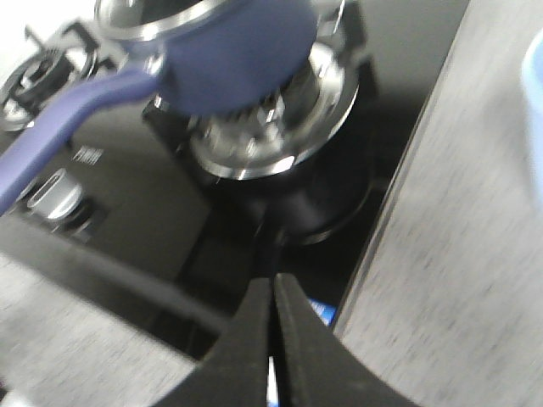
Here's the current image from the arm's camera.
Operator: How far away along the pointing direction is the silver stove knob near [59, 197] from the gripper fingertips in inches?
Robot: Something like 12.1 inches.
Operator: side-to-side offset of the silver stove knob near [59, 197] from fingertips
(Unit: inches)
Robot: 8.6 inches left, approximately.
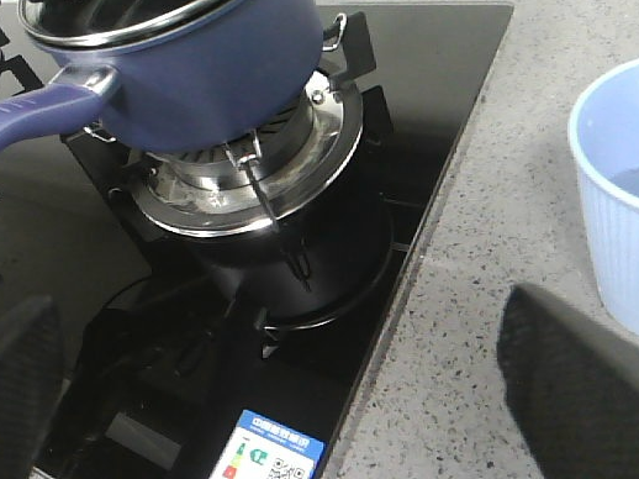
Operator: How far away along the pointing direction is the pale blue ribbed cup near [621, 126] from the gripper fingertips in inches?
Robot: Something like 5.7 inches.
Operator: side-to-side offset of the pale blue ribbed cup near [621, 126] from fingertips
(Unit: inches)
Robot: 5.6 inches right, approximately.
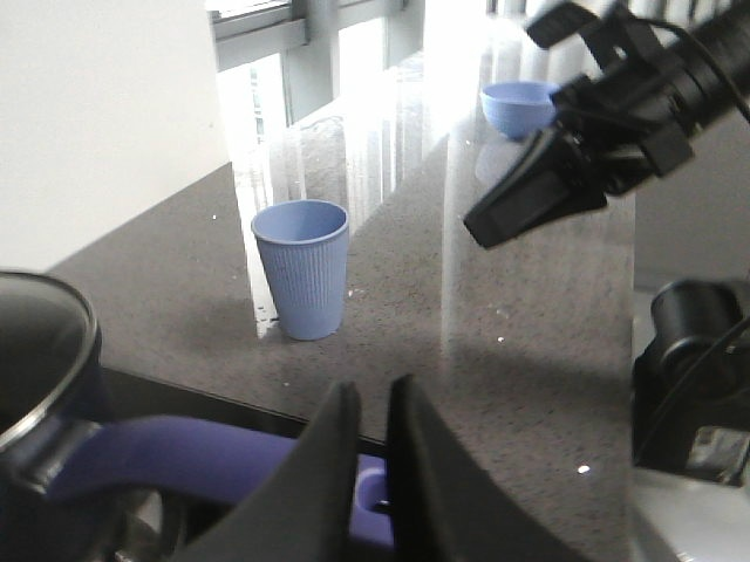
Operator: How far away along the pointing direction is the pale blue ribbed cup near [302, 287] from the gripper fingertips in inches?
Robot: Something like 13.7 inches.
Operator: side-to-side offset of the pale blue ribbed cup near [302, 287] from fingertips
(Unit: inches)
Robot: 2.2 inches left, approximately.
